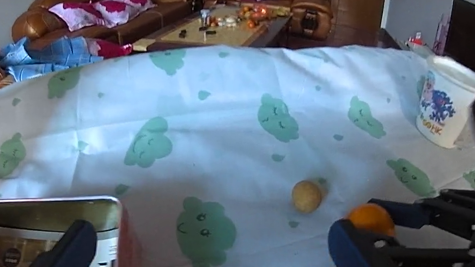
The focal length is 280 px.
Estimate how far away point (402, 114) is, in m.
0.327
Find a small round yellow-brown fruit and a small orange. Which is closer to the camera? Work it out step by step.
Small round yellow-brown fruit: pixel (306, 194), depth ≈ 20.9 cm
Small orange: pixel (368, 216), depth ≈ 17.1 cm
Compare the depths: 17.1 < 20.9
Closer: small orange
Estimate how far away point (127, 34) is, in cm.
210.8
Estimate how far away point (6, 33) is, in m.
1.854
